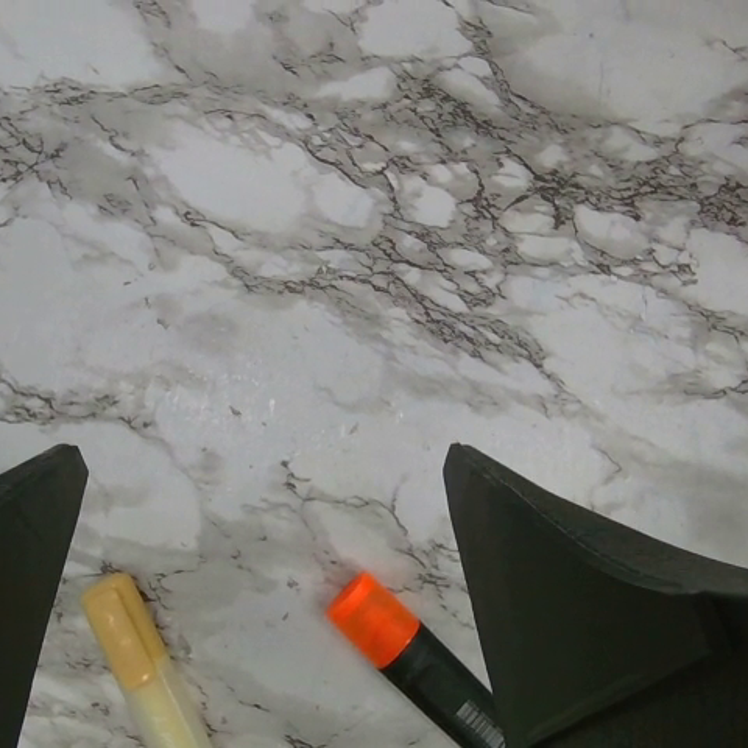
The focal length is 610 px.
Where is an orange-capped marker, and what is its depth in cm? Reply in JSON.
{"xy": [368, 614], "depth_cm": 25.8}
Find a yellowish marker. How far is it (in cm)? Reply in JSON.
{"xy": [156, 697], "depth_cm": 25.4}
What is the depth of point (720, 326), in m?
0.301
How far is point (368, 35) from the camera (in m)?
0.316
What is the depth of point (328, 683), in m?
0.270
